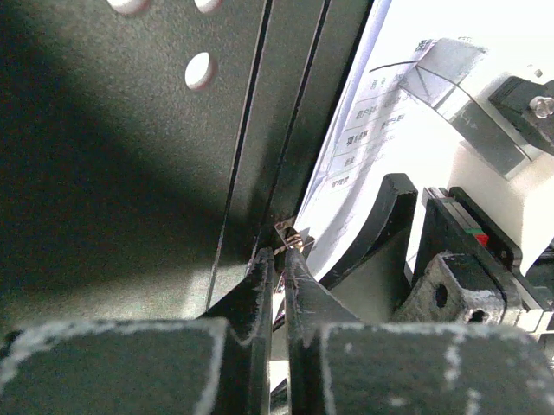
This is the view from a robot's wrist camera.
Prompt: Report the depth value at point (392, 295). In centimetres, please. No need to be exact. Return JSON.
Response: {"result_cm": 18}

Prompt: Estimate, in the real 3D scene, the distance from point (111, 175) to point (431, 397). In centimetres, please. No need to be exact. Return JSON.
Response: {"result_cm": 7}

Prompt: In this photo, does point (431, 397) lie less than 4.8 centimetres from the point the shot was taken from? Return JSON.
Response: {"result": true}

